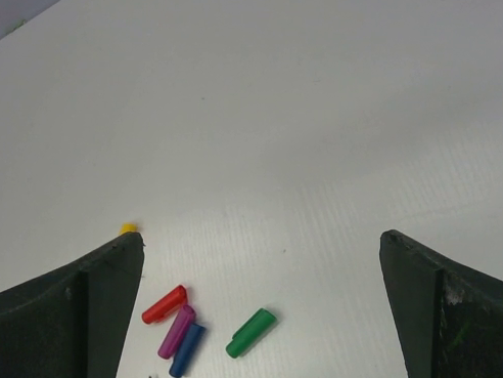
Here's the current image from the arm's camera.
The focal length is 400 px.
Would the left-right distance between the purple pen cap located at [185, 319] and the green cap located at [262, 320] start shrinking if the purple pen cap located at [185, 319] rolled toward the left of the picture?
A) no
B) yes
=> A) no
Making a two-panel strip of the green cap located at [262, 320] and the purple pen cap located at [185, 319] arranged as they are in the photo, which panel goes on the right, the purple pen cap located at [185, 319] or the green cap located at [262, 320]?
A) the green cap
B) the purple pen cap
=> A) the green cap
